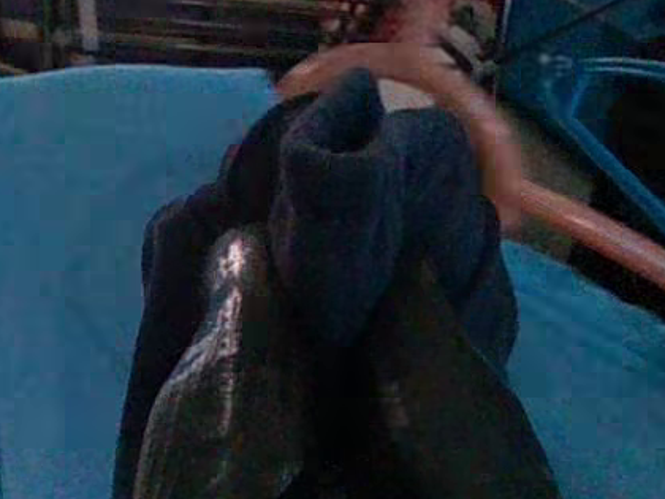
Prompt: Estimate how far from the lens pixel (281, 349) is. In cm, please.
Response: Approximately 6.4 cm.

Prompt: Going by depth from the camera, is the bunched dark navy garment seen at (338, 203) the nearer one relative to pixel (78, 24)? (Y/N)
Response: Y.

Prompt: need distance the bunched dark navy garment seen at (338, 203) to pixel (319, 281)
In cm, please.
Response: I get 0.8 cm.

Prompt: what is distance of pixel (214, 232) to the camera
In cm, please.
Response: Somewhere near 9.8 cm.

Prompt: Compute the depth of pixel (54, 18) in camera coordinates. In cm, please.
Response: It's roughly 62.5 cm from the lens.

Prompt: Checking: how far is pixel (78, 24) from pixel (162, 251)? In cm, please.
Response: Roughly 62.4 cm in a straight line.

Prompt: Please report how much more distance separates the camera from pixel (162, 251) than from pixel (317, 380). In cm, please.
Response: Approximately 3.7 cm.

